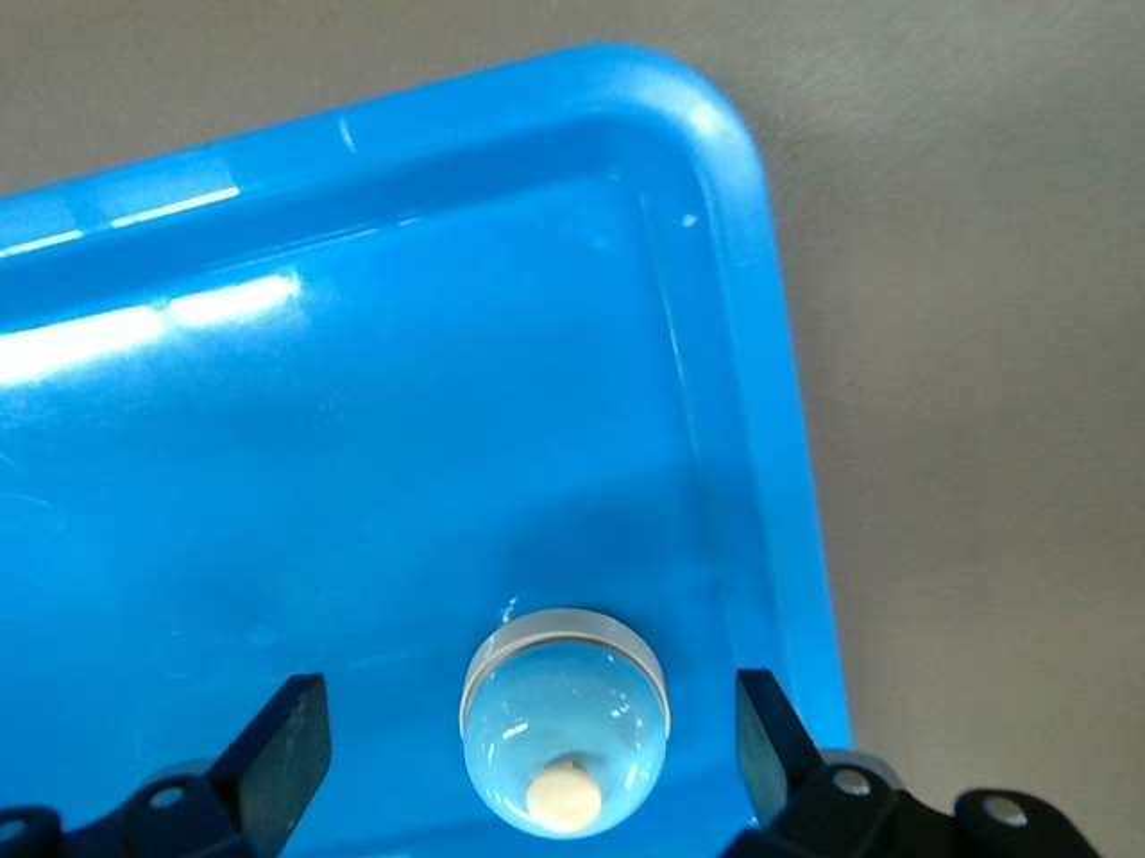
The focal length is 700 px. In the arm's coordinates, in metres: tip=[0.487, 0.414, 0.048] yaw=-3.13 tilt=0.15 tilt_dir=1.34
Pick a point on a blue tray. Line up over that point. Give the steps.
Blue tray: at (376, 379)
Going straight down, the gripper lands at: (545, 587)
Error right in the picture ~ -0.046 m
Error up in the picture ~ 0.065 m
Picture right, in the arm's axes = (cos(yaw), sin(yaw)) = (cos(-3.13), sin(-3.13)) = (-1.000, -0.012)
Picture up, in the arm's axes = (-sin(yaw), cos(yaw)) = (0.012, -1.000)
Move = error right * picture right + error up * picture up = -0.046 * (-1.000, -0.012) + 0.065 * (0.012, -1.000) = (0.047, -0.064) m
New position = tip + move = (0.487, 0.414) + (0.047, -0.064) = (0.534, 0.350) m
Distance to move = sqrt(0.047**2 + (-0.064)**2) = 0.079 m
Lined up before moving (within 0.02 m)? 0.079 >= 0.02, so no
